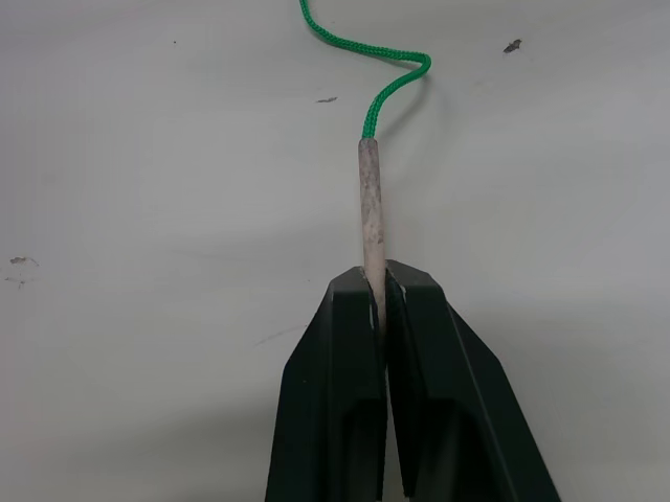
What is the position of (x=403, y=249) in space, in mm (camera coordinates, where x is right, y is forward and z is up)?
(16, 100, 0)

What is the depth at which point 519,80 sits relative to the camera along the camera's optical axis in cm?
12.0

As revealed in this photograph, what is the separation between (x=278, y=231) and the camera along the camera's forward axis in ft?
0.345

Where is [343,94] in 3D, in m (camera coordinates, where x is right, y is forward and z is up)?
(0.002, 0.121, 0.045)

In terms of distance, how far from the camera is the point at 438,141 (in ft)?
0.372

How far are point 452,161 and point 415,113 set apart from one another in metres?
0.019

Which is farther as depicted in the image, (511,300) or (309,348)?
(511,300)

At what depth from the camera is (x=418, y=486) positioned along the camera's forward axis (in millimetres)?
67

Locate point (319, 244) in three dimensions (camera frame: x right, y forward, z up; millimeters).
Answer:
(-4, 103, 1)

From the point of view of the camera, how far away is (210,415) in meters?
0.089

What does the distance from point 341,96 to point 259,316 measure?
68mm

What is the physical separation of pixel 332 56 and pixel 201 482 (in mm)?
119

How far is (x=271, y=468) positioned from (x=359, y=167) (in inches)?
2.88

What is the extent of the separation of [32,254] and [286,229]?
0.223 ft

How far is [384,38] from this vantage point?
12.8 centimetres

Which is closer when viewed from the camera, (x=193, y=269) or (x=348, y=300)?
(x=348, y=300)

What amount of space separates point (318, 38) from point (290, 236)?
6.9 cm

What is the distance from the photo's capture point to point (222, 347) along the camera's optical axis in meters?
0.095

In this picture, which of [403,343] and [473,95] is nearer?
[403,343]

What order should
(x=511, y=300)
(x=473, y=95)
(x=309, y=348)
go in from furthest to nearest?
(x=473, y=95) > (x=511, y=300) > (x=309, y=348)

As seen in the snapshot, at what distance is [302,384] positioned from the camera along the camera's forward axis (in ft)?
0.215

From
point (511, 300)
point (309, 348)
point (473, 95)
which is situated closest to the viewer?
point (309, 348)

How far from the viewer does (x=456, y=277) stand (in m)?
0.097
